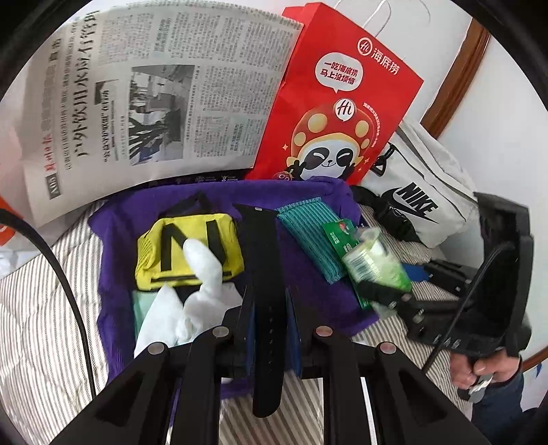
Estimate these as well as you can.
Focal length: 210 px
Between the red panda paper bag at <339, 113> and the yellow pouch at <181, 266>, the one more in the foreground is the yellow pouch.
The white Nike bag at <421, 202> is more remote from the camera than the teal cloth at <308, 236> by 7.7 centimeters.
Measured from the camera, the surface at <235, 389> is 12.4 centimeters away.
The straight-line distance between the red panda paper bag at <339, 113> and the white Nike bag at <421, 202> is 24.6 centimeters.
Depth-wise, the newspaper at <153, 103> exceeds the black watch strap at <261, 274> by 2.8 centimeters.
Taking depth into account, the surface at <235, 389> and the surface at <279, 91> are 28.2 centimeters apart.
